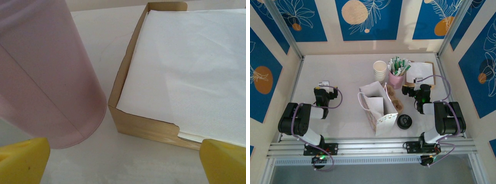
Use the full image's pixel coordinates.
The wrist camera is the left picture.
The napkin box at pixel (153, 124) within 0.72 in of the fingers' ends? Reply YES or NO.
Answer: NO
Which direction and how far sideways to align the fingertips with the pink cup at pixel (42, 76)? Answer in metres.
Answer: 0.054 m left
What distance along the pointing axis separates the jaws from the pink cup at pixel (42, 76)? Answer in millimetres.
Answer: 24 mm
